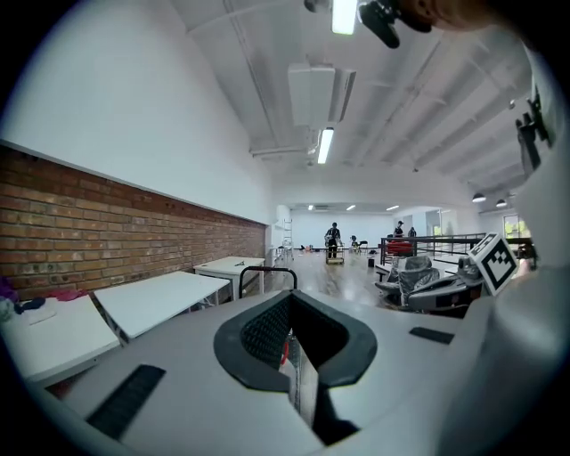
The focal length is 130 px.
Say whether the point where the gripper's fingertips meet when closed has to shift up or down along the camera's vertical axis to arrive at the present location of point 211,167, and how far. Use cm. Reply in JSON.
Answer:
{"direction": "up", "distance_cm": 76.6}

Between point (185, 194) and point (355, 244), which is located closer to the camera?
point (185, 194)

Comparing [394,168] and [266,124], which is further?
[394,168]

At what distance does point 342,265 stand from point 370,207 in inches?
106.56

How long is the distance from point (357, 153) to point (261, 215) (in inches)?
128.59

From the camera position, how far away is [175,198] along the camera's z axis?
3.159 feet

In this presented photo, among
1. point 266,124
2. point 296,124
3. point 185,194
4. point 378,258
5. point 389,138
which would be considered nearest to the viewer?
point 185,194

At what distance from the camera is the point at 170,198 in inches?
39.51

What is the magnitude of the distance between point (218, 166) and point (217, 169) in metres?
0.06

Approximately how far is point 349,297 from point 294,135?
3551mm

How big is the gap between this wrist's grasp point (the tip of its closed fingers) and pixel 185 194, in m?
1.39

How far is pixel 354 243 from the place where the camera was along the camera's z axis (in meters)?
5.36

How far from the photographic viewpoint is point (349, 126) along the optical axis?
93.62 inches

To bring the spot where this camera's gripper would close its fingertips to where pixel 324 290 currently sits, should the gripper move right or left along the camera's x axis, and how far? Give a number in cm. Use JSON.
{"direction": "right", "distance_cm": 73.1}

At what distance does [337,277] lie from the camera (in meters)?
3.32

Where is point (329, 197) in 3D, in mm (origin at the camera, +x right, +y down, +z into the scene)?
(1279, -959, 4077)

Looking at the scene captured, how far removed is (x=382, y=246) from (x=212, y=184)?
489.3 cm

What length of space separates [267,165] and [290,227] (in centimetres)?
278.6

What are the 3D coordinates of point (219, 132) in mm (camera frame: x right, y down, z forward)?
(-909, -1264, 1444)

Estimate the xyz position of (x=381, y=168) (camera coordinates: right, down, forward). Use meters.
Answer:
(3.187, -2.022, 3.853)

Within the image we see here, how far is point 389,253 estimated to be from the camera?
12.879 ft

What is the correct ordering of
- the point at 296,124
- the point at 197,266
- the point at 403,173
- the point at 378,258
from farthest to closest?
the point at 378,258, the point at 403,173, the point at 296,124, the point at 197,266

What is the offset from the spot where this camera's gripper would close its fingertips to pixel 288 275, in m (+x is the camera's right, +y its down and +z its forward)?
(-0.015, 1.287, 3.518)

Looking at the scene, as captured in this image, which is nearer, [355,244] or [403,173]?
[403,173]

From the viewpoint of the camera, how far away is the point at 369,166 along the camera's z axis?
3925 millimetres

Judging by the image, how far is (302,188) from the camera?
4.20 m

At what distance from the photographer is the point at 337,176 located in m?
4.06
